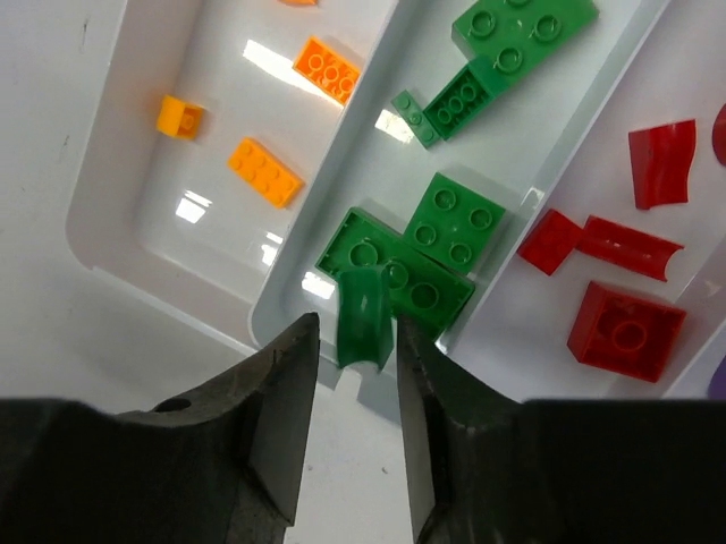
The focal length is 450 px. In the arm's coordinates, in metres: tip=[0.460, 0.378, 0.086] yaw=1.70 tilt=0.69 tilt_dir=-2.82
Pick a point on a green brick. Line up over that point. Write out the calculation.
Green brick: at (455, 221)
Spot straight below the gripper: (355, 324)
Offset right in the image ~ 0.032 m
Offset up in the image ~ 0.031 m
Image right, in the arm's axes = (cos(yaw), sin(yaw)) = (cos(1.70), sin(1.70)) = (-0.129, 0.992)
Image up, in the arm's axes = (-sin(yaw), cos(yaw)) = (-0.992, -0.129)
Move = offset right * image right + offset up * image up = 0.032 * (-0.129, 0.992) + 0.031 * (-0.992, -0.129) = (-0.035, 0.028) m
Target = tip + move = (0.460, 0.378) + (-0.035, 0.028) = (0.425, 0.406) m
Distance to move = sqrt((-0.035)**2 + 0.028**2) = 0.045 m
Lined up to begin with (within 0.02 m)? 0.045 >= 0.02, so no
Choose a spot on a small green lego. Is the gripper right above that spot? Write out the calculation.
Small green lego: at (364, 303)
Spot straight below the gripper: (355, 324)
Offset right in the image ~ 0.003 m
Offset up in the image ~ 0.007 m
Image right, in the arm's axes = (cos(yaw), sin(yaw)) = (cos(1.70), sin(1.70)) = (-0.129, 0.992)
Image up, in the arm's axes = (-sin(yaw), cos(yaw)) = (-0.992, -0.129)
Move = offset right * image right + offset up * image up = 0.003 * (-0.129, 0.992) + 0.007 * (-0.992, -0.129) = (-0.007, 0.002) m
Target = tip + move = (0.460, 0.378) + (-0.007, 0.002) = (0.453, 0.380) m
Distance to move = sqrt((-0.007)**2 + 0.002**2) = 0.007 m
Lined up (within 0.02 m)? 0.007 < 0.02, so yes
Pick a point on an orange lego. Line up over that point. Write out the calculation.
Orange lego: at (255, 164)
Spot straight below the gripper: (355, 324)
Offset right in the image ~ -0.055 m
Offset up in the image ~ 0.055 m
Image right, in the arm's axes = (cos(yaw), sin(yaw)) = (cos(1.70), sin(1.70)) = (-0.129, 0.992)
Image up, in the arm's axes = (-sin(yaw), cos(yaw)) = (-0.992, -0.129)
Move = offset right * image right + offset up * image up = -0.055 * (-0.129, 0.992) + 0.055 * (-0.992, -0.129) = (-0.047, -0.062) m
Target = tip + move = (0.460, 0.378) + (-0.047, -0.062) = (0.413, 0.316) m
Distance to move = sqrt((-0.047)**2 + (-0.062)**2) = 0.078 m
Lined up to begin with (within 0.02 m)? 0.078 >= 0.02, so no
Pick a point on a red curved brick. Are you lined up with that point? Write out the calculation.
Red curved brick: at (661, 150)
Spot straight below the gripper: (355, 324)
Offset right in the image ~ 0.111 m
Offset up in the image ~ 0.059 m
Image right, in the arm's axes = (cos(yaw), sin(yaw)) = (cos(1.70), sin(1.70)) = (-0.129, 0.992)
Image up, in the arm's axes = (-sin(yaw), cos(yaw)) = (-0.992, -0.129)
Move = offset right * image right + offset up * image up = 0.111 * (-0.129, 0.992) + 0.059 * (-0.992, -0.129) = (-0.073, 0.103) m
Target = tip + move = (0.460, 0.378) + (-0.073, 0.103) = (0.387, 0.481) m
Distance to move = sqrt((-0.073)**2 + 0.103**2) = 0.126 m
Lined up (within 0.02 m)? 0.126 >= 0.02, so no
